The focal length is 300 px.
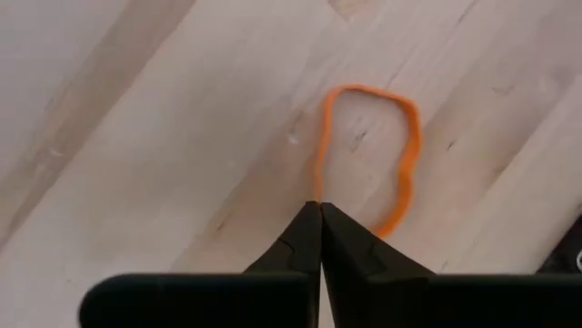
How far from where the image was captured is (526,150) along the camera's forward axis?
130 mm

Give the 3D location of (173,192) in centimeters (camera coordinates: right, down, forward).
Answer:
(-4.0, 0.9, 9.9)

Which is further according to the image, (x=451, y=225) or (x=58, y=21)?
(x=451, y=225)

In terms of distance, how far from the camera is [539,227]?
0.462ft

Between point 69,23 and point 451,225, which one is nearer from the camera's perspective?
point 69,23

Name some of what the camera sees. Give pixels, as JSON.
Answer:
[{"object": "orange rubber band", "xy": [373, 156]}]

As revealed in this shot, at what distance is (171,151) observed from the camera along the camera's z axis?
0.10 meters

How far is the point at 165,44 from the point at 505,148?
0.14 m

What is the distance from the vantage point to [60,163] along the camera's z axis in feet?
0.29

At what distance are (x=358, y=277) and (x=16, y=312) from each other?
0.365ft

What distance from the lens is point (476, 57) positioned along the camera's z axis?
0.12m

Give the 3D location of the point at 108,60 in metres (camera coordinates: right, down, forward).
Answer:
(-0.055, -0.032, 0.087)

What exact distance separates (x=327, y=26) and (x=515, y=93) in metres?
0.09

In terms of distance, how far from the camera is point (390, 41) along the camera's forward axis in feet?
0.35

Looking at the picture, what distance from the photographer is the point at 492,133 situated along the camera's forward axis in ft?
0.41

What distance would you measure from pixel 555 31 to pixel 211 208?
0.16 meters

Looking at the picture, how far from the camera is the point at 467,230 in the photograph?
0.13 metres

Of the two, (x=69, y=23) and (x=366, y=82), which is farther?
(x=366, y=82)
